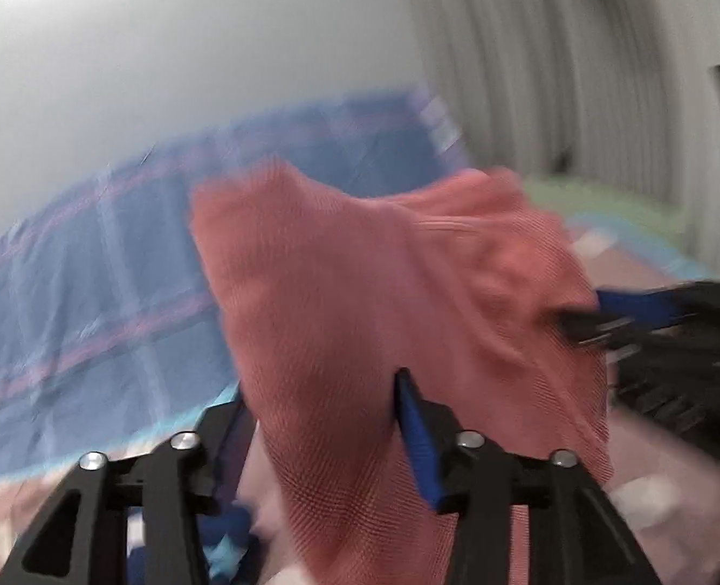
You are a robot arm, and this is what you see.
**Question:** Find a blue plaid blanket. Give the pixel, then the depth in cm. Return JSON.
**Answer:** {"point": [89, 288], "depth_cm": 53}

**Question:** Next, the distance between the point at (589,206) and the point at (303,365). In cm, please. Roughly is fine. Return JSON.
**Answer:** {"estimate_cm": 81}

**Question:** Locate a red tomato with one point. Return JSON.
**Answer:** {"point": null}

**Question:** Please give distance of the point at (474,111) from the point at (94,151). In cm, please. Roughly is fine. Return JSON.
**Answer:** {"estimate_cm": 127}

